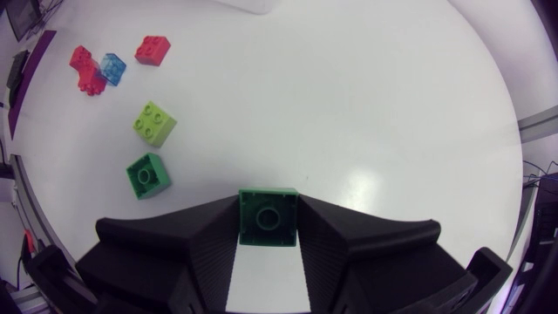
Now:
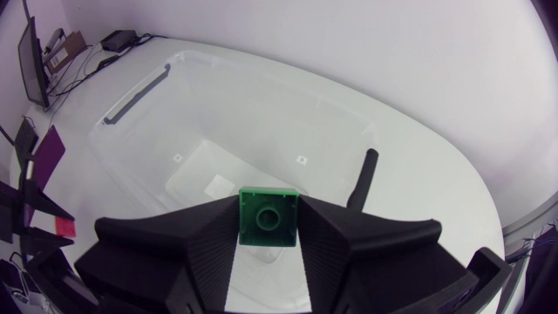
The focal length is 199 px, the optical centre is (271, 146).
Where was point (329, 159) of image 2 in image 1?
out of view
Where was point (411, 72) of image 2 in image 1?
out of view
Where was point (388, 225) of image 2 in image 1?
on the gripper
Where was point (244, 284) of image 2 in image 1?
[229, 34]
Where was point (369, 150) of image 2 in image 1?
out of view
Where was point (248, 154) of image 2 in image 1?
out of view
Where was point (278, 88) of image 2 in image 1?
out of view
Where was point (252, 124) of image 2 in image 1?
out of view
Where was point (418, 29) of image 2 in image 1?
out of view
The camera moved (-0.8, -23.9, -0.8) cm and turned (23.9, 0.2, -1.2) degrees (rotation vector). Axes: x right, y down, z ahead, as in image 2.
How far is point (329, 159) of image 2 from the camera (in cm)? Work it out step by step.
In image 1: out of view, so can't triangulate
Estimated depth ≈ 23.6 cm
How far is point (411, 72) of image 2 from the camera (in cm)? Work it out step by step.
In image 1: out of view, so can't triangulate
Estimated depth ≈ 36.6 cm
